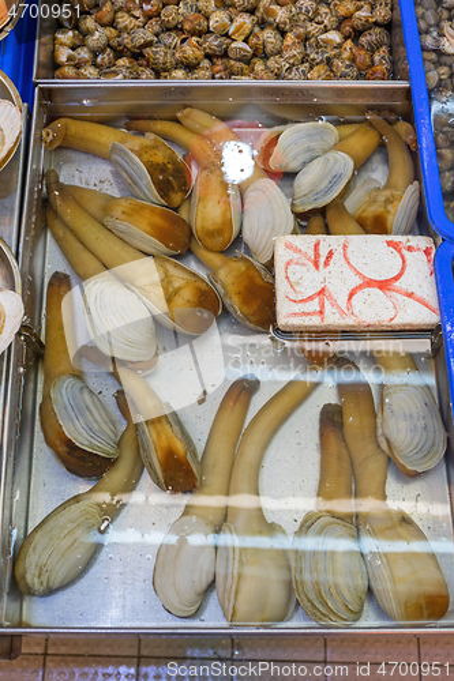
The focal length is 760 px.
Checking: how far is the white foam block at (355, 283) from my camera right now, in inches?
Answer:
35.2 inches
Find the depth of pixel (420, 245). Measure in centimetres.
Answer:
90.9 centimetres
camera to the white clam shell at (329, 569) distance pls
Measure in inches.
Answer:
32.0 inches
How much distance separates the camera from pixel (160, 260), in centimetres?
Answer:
92.0 centimetres
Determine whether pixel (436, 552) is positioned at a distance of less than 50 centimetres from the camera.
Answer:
no
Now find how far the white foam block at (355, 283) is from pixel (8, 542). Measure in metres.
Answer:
0.492 metres
